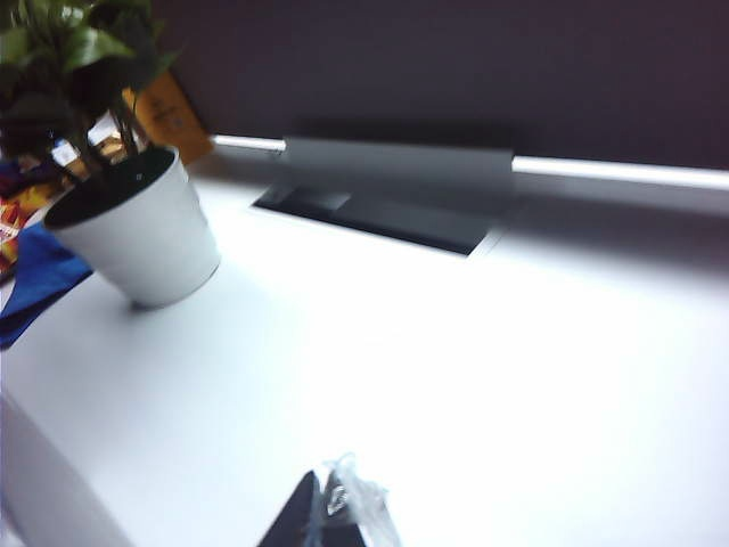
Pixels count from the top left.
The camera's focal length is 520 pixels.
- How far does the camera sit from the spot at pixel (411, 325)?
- Approx. 17.4 inches
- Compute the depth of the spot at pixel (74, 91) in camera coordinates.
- Approx. 17.9 inches
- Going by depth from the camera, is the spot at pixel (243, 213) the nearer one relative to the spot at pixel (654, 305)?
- No
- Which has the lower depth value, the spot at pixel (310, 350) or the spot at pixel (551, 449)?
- The spot at pixel (551, 449)
